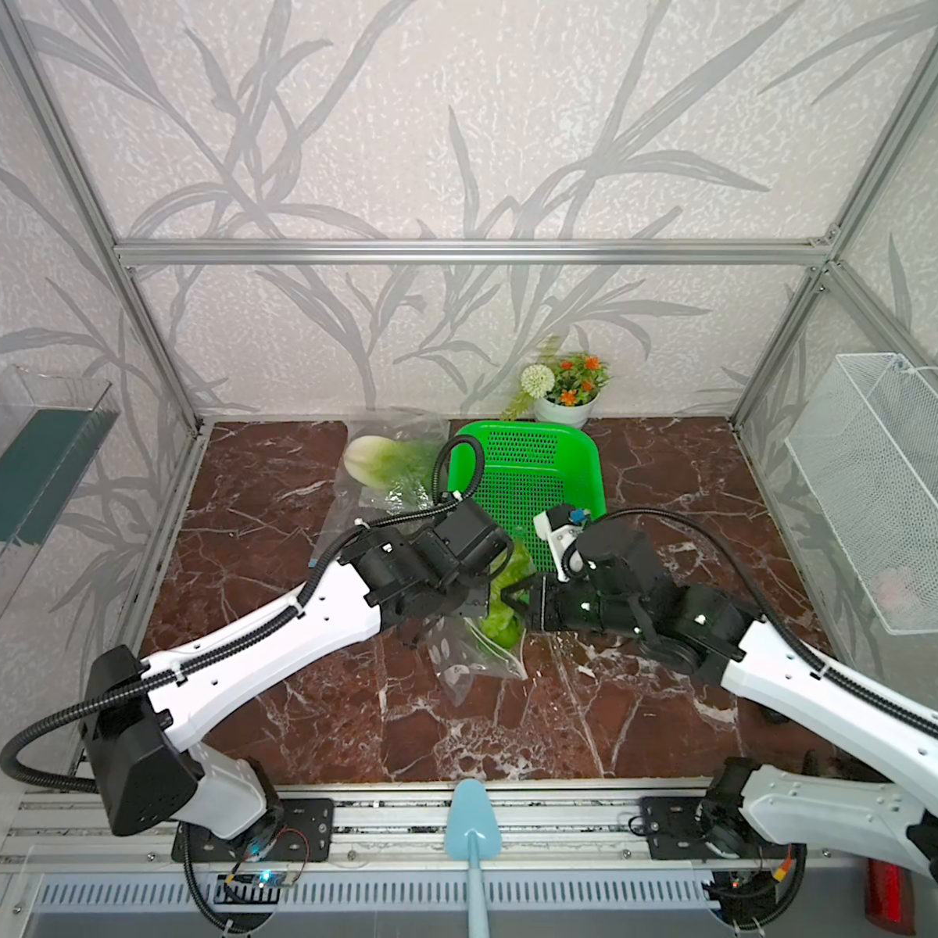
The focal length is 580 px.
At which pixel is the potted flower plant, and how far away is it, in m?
(563, 392), 1.101 m
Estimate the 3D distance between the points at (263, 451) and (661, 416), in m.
0.854
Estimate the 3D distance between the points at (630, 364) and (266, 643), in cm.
96.1
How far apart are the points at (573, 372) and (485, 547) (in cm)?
61.5
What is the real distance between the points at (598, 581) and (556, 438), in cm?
55.4
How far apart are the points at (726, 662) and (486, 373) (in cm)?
79.9
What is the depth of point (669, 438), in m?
1.200
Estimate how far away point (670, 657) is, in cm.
52.7
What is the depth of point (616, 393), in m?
1.230
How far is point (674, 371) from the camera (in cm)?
119.3
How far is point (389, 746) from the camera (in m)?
0.820
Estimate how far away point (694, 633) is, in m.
0.517
